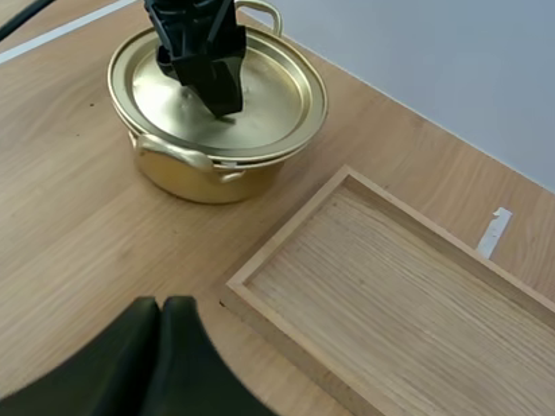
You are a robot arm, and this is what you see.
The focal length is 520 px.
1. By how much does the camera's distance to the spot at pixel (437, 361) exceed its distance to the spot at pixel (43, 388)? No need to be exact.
30 cm
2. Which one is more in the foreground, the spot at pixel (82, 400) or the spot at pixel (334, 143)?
the spot at pixel (82, 400)
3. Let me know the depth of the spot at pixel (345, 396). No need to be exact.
33 cm
